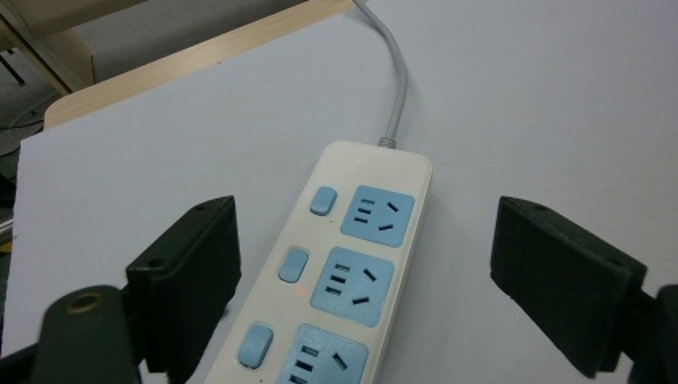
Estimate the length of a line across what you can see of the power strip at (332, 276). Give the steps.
Real size ≈ 7.1 cm
Edge pixels: (273, 250), (395, 305)
Apparent size = sqrt((395 - 273)^2 + (305 - 250)^2) = 134 px
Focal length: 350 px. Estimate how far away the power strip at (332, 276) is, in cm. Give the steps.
Distance from the camera = focal length * real size / apparent size = 350 * 7.1 / 134 = 18.5 cm
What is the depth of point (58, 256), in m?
0.241
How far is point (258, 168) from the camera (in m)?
0.267
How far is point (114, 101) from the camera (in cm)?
38.7
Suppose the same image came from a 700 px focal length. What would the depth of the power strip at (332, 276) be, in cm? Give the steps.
Distance from the camera = focal length * real size / apparent size = 700 * 7.1 / 134 = 37.1 cm
